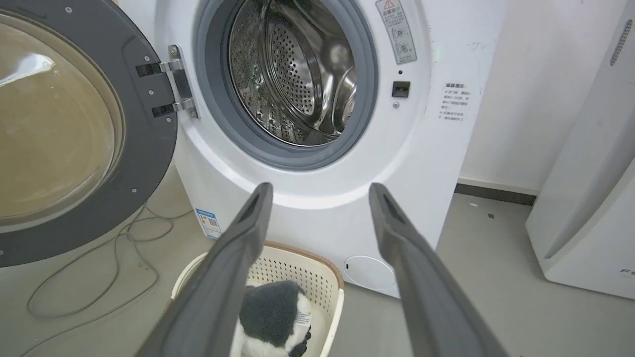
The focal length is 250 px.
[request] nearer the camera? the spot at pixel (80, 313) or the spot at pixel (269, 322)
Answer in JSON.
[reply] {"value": "spot at pixel (269, 322)"}
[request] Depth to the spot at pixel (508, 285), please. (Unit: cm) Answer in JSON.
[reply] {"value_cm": 58.4}
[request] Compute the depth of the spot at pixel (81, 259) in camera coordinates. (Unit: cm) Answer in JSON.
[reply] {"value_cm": 72.5}
